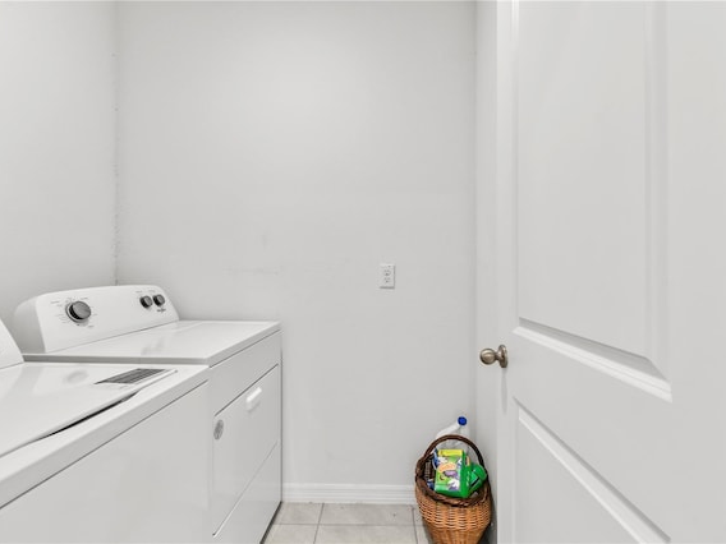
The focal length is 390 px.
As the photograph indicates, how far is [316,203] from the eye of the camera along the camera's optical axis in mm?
1806

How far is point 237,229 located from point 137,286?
0.47 m

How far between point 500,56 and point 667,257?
0.77 metres

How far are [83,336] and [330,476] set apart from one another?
1166 millimetres

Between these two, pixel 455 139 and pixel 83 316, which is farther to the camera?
pixel 455 139

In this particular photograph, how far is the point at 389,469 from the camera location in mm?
1777

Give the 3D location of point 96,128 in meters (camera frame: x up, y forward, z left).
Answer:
(0.63, 1.73, 1.16)

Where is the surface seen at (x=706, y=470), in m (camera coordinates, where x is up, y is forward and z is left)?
(-0.21, 0.40, -0.37)

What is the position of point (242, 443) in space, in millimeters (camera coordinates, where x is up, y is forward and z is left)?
(-567, 1296, 397)

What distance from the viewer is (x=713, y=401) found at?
0.39 metres

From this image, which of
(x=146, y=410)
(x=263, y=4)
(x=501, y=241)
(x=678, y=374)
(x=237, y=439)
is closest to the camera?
(x=678, y=374)

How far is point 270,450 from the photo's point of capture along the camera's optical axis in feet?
5.26

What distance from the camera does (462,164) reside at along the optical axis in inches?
69.6

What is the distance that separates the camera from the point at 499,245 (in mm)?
1031

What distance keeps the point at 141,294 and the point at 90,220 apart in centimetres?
41

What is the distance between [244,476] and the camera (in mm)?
1304

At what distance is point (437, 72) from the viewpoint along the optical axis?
1771 mm

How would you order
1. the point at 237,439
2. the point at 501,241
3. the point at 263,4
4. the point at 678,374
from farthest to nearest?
the point at 263,4 → the point at 237,439 → the point at 501,241 → the point at 678,374

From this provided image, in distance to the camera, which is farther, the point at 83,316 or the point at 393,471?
the point at 393,471

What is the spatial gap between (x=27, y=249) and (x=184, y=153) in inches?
28.5

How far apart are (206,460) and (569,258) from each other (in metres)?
1.00

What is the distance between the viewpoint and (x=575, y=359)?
2.16ft

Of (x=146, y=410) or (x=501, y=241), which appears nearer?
(x=146, y=410)
